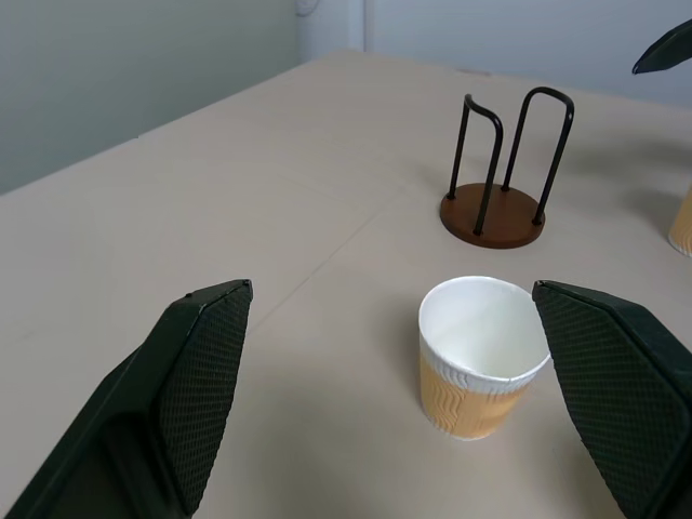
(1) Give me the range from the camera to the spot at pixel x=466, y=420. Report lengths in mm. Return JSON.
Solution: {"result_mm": 242}
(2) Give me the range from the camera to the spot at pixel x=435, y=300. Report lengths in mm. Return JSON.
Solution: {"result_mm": 246}
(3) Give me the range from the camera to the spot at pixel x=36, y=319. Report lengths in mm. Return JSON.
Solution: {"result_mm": 334}
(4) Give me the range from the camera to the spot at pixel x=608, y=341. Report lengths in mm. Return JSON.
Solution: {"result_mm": 74}
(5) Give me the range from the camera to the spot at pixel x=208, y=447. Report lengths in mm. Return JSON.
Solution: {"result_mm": 76}
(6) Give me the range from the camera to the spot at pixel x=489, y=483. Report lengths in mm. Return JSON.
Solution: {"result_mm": 240}
